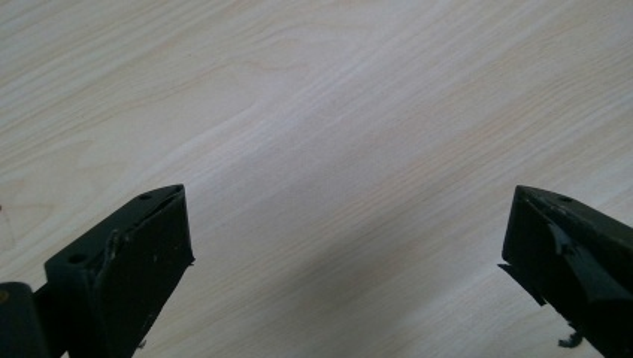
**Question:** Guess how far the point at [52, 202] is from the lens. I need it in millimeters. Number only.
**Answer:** 161

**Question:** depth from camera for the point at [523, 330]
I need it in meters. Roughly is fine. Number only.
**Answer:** 0.13

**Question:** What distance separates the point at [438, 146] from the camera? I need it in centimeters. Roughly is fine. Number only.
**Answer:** 15

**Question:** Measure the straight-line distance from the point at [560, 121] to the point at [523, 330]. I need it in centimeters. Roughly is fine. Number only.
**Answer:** 9

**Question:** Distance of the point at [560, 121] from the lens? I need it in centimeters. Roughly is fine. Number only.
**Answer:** 15

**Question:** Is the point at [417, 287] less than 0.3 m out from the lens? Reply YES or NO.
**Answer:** YES

